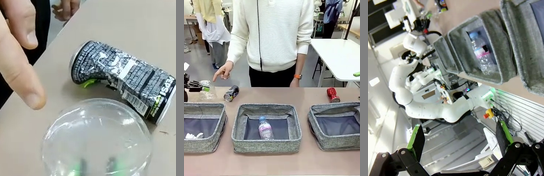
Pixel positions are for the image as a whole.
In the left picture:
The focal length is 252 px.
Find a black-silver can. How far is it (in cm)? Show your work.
Position in the image: (125, 76)
Endpoints: (74, 54), (170, 102)
Size in the image = sqrt((170 - 74)^2 + (102 - 54)^2) = 107 px
Real size: about 10.8 cm
Depth = focal length * real size / size in the image = 252 * 10.8 / 107 = 25.4 cm
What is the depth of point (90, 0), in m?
0.470
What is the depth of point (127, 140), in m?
0.108
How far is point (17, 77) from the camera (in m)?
0.156
